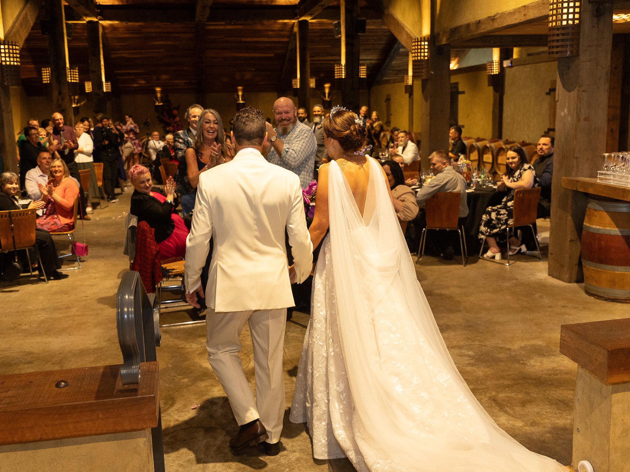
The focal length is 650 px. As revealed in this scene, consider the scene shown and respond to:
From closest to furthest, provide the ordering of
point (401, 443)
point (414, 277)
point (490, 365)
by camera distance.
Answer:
1. point (401, 443)
2. point (414, 277)
3. point (490, 365)

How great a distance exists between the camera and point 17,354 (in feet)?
14.1

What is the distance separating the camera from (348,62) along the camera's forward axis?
39.6 feet

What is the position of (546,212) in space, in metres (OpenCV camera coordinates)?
(2.47, -0.25, 7.02)

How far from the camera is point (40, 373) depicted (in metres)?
1.97

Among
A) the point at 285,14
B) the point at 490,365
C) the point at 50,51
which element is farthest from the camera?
the point at 285,14

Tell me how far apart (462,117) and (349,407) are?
14365 mm

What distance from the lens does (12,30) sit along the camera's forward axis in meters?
7.89

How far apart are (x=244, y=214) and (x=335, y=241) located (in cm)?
49

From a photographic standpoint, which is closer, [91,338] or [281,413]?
[281,413]

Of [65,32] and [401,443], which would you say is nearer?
[401,443]

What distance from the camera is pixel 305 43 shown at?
47.3 ft

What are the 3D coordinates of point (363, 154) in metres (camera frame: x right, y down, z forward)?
(0.24, -0.40, 3.17)

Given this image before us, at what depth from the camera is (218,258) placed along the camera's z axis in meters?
2.77

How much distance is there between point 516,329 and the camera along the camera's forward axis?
464 centimetres

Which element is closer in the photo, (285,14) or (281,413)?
(281,413)

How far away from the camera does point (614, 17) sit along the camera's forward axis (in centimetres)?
794

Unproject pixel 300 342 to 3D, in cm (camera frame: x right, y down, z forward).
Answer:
(-10, 73, 445)

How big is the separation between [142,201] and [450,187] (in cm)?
302

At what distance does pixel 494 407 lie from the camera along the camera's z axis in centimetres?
342

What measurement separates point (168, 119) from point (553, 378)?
275 inches

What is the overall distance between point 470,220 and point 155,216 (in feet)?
11.7

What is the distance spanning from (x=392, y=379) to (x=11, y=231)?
4.20 metres
